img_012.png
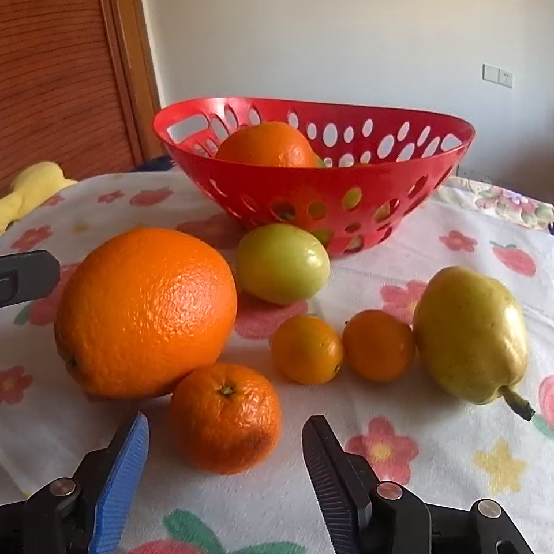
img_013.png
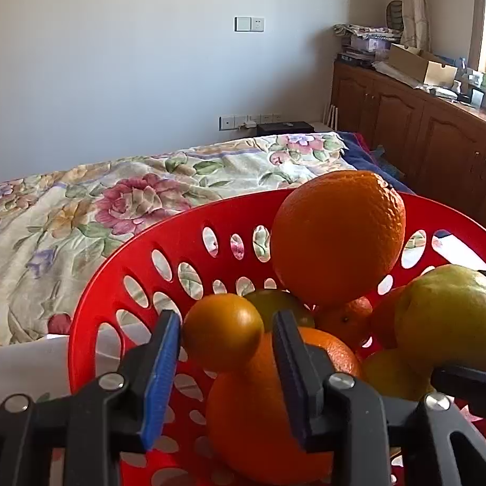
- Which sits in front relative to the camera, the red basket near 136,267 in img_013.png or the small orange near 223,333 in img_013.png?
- The small orange.
